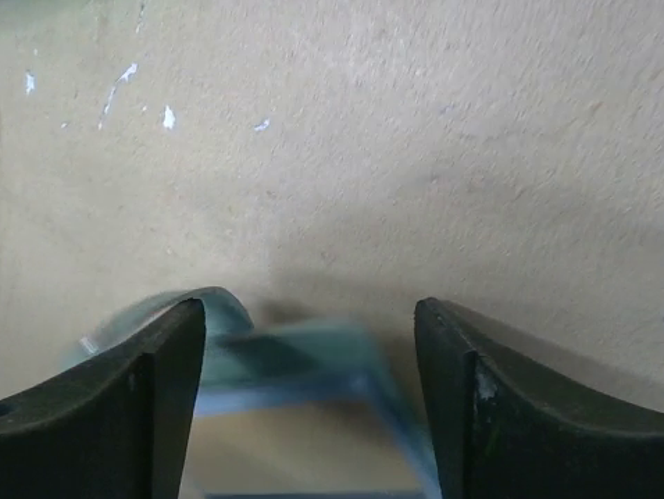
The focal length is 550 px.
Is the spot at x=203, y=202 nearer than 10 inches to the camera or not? yes
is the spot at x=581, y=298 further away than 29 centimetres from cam no
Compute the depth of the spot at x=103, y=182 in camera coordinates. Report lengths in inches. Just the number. 7.9
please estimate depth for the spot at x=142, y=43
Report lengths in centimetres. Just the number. 17.4
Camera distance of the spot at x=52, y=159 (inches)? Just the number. 8.3
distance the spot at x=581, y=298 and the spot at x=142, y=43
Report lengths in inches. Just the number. 5.9
